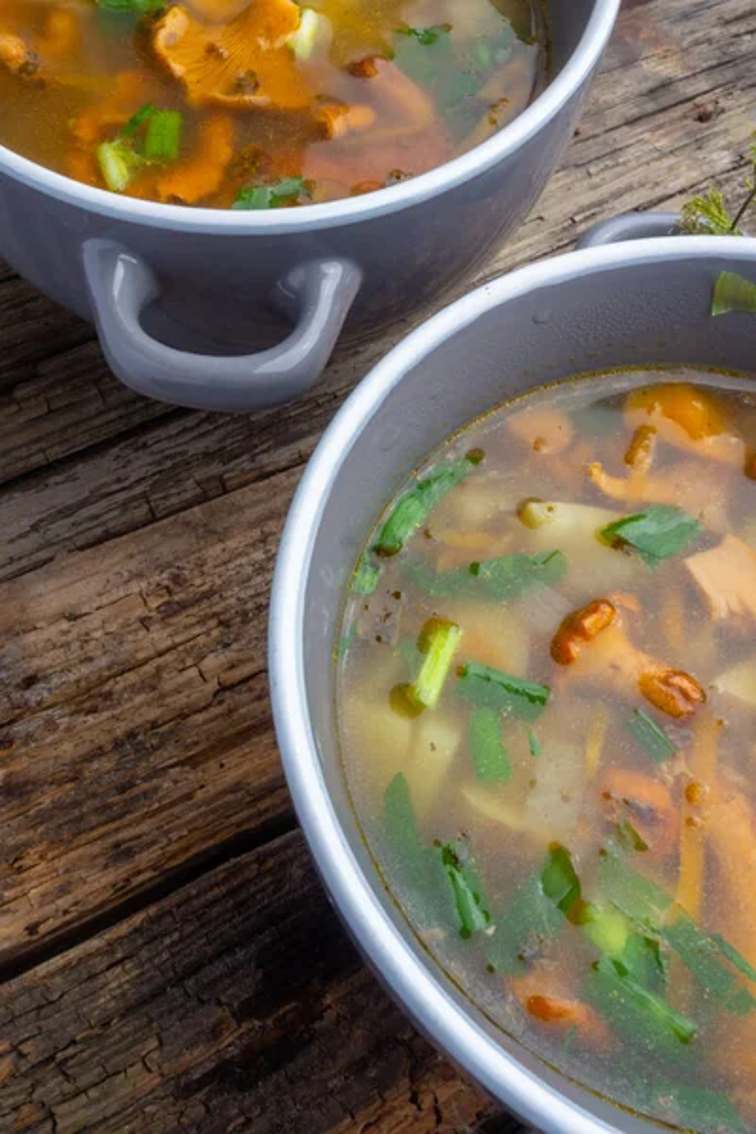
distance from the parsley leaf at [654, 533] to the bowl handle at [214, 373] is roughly 101 mm
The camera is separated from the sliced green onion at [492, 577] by 416 mm.
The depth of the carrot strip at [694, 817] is 402 mm.
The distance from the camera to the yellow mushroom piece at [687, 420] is 434 mm.
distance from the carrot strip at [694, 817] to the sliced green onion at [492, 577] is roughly 64 mm
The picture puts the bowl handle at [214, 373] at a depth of 392 mm.
